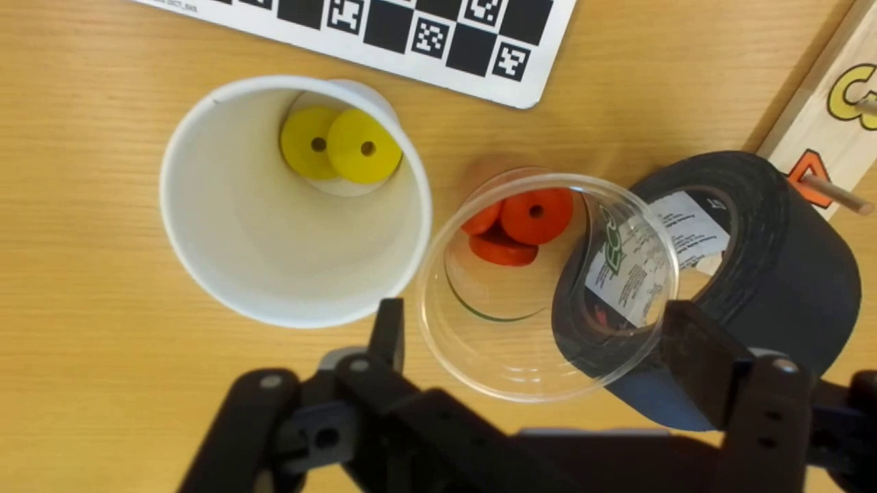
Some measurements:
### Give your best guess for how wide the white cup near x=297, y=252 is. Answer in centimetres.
8.6 centimetres.

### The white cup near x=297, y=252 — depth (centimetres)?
22.1 centimetres.

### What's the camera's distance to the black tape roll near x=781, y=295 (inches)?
7.0 inches.

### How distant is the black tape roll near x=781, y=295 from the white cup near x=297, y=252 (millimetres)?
189 millimetres.

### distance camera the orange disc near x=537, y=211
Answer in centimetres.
26.0 centimetres.

